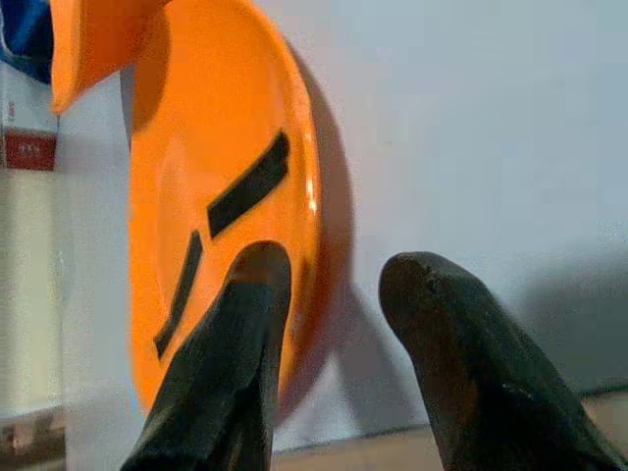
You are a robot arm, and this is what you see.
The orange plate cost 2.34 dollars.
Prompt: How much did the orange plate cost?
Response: 2.34 dollars

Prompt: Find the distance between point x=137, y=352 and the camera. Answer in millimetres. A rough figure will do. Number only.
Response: 243

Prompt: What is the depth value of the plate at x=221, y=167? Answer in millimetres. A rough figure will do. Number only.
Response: 188

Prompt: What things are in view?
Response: orange plate, two black strips, another orange object, blue object, pale surface, dark gripper fingers

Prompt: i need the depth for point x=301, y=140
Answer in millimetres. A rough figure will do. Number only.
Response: 123

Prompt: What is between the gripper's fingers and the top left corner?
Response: an orange plate

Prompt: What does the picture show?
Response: Two dark gripper fingers reach over the edge of an orange plate with black strips on it, on a pale surface.

